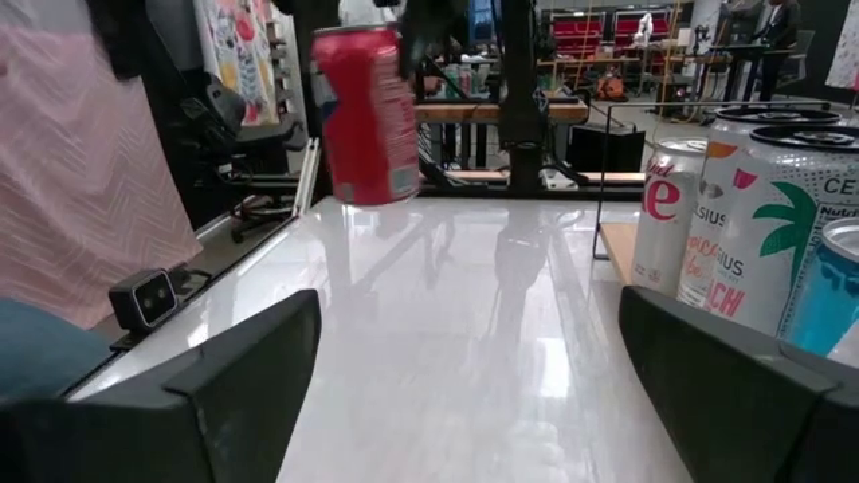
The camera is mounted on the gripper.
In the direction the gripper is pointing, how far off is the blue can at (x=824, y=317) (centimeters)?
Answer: 2.7 centimeters.
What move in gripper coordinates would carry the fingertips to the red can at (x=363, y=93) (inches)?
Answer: Left 2.0 inches, up 1.9 inches and forward 7.3 inches.
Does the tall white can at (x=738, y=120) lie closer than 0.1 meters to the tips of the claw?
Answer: Nope.
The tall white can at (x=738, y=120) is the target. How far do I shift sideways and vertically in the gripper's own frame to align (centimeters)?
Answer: Right 15.6 centimeters and up 3.5 centimeters.
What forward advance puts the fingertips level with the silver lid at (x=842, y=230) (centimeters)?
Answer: 4.6 centimeters.
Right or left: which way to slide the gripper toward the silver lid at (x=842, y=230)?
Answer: Right.
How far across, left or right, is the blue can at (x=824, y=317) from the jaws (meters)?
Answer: Right 0.118 meters.
